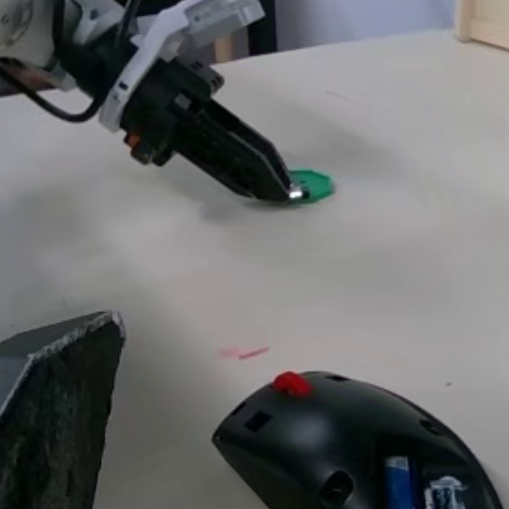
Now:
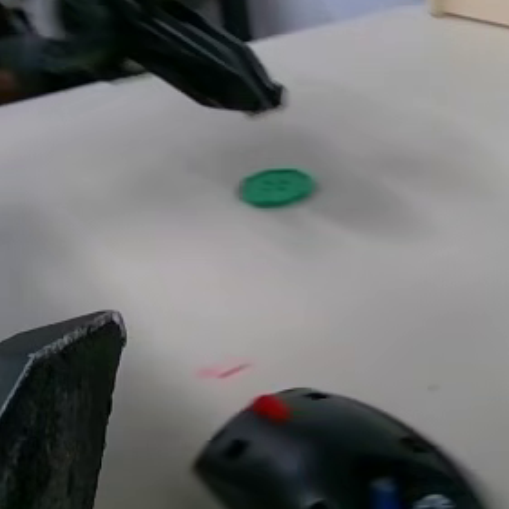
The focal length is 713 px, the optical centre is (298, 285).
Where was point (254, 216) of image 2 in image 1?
[277, 213]
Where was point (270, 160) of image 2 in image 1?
[296, 162]
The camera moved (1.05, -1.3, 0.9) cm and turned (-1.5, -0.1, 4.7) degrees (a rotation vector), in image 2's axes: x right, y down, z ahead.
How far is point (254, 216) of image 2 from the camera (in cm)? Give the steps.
Match in image 1: (277, 213)
Lens distortion: small
Without the rotation = (277, 213) rotated by (1.5, 0.1, -4.7) degrees = (272, 196)
Parallax in y = 196 - 216 = -20 px
Pixels from centre = 196 - 285 = -89 px
Depth = (focal length * move down - pixels from centre * move ahead) / parallax = (713 * (-1.3) - (-89) * 0.9) / (-20) = (-926.9 - (-80.1)) / (-20) = -846.8 / (-20) = 42.3 cm
